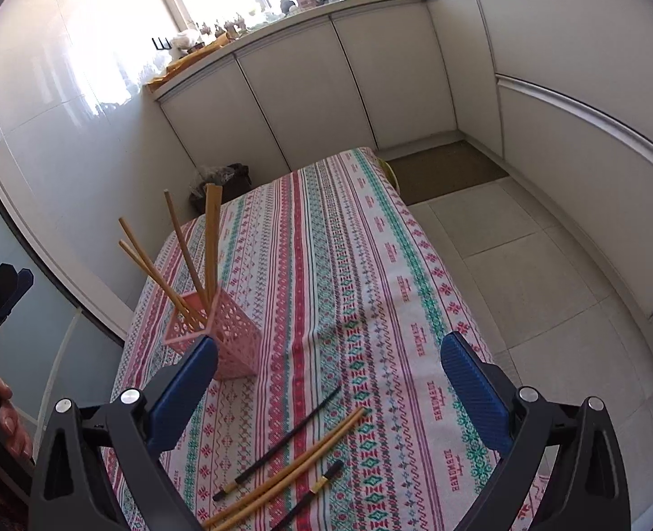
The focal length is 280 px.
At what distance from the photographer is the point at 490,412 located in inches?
2.58

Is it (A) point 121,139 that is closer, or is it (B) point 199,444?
(B) point 199,444

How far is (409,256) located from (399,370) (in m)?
0.16

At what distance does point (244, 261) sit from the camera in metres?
0.50

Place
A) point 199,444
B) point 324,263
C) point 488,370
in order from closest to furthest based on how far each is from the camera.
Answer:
point 488,370
point 199,444
point 324,263

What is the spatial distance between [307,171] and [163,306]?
456 millimetres

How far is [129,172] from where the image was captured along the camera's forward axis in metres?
0.72

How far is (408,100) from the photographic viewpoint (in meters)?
0.99

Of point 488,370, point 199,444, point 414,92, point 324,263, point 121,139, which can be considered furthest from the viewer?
point 414,92

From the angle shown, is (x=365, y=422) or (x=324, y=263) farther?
(x=324, y=263)

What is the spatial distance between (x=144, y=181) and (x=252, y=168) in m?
0.51

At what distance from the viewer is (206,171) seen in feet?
3.67

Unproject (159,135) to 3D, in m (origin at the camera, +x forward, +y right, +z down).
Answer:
(0.901, -0.690, -0.530)

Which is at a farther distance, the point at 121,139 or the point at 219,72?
the point at 219,72

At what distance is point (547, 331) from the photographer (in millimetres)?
466

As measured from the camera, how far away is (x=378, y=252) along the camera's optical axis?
38.7cm

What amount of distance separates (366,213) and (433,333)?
0.26 meters

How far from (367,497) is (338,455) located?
5.2 cm

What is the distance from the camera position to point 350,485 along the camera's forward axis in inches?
7.53

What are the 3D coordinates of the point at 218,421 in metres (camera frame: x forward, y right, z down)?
(0.282, -0.132, 0.191)

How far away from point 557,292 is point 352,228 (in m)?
0.55

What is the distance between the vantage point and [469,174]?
94.8cm

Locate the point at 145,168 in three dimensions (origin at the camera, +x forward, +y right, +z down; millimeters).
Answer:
(798, -653, -344)
